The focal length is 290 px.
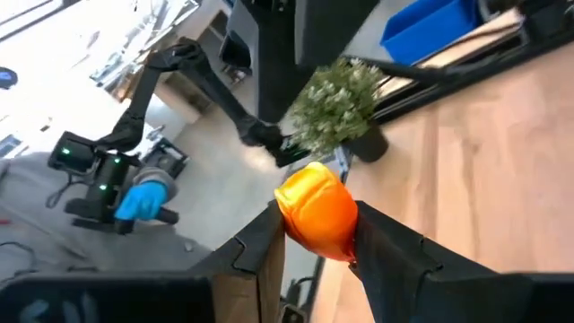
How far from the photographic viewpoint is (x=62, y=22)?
3921 millimetres

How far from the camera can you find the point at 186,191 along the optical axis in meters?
5.250

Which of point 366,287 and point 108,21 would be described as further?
point 108,21

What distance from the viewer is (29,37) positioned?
12.052 ft

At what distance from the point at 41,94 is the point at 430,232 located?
4985mm

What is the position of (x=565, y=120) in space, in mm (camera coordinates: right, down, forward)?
(332, -51, 343)

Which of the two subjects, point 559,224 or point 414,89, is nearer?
point 559,224

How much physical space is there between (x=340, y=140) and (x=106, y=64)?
4.987m

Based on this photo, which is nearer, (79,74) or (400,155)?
(400,155)

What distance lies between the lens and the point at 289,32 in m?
0.160

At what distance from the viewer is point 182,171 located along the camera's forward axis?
5309 mm

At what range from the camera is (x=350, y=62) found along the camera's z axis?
49.7 centimetres

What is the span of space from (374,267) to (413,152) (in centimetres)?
46.1

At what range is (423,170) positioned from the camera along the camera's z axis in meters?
0.454

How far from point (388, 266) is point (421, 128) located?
506 mm

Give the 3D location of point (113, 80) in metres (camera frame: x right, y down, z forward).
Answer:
(-2.684, -1.265, 4.383)

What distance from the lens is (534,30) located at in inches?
16.65
